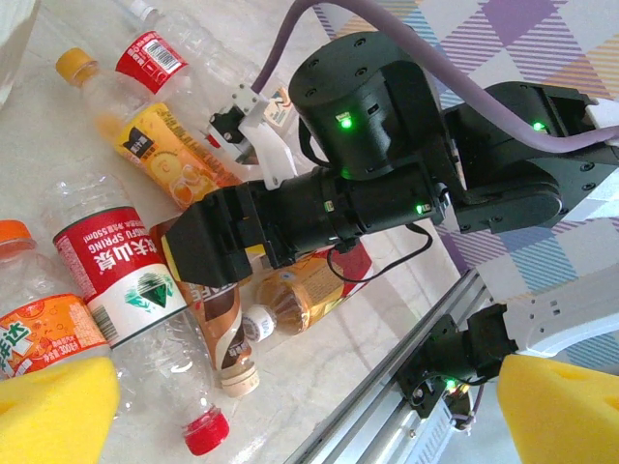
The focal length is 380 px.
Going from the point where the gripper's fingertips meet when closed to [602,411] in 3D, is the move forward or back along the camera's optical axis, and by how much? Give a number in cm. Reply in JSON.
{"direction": "back", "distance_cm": 2.9}

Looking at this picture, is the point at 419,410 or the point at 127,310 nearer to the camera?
the point at 127,310

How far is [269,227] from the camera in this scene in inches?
10.19

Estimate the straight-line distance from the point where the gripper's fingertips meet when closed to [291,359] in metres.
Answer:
0.33

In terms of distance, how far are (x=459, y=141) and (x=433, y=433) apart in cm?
43.4

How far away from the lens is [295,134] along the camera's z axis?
0.54 m

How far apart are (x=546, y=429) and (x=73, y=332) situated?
25.2 cm

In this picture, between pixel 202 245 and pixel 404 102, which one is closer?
pixel 404 102

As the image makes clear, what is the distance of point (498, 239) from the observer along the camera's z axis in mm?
774

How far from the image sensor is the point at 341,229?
254 millimetres

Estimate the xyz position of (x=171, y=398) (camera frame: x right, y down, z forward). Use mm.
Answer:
(-104, 130, 295)

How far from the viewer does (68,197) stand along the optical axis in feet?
0.89

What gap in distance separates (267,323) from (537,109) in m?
0.26

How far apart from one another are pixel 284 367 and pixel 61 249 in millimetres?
238

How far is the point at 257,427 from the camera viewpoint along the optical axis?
0.35 meters

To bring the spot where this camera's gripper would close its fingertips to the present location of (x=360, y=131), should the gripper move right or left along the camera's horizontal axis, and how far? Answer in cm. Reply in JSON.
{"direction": "right", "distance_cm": 2.8}

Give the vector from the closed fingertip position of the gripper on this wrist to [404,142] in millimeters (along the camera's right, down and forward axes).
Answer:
(54, -85, 114)

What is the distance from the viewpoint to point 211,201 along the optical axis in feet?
0.83

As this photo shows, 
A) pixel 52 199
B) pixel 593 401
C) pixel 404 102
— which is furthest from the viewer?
pixel 52 199

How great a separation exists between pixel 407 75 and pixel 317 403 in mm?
344

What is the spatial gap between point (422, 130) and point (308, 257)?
0.23 metres

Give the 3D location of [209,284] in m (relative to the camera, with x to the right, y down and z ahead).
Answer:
(-0.065, 0.035, 0.259)

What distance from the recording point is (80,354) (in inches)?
9.18

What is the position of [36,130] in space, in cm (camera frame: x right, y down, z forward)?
(-23.3, -8.9, 32.7)

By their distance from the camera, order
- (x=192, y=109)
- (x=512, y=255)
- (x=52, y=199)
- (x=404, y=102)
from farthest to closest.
(x=512, y=255), (x=192, y=109), (x=52, y=199), (x=404, y=102)

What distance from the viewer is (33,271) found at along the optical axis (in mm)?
245
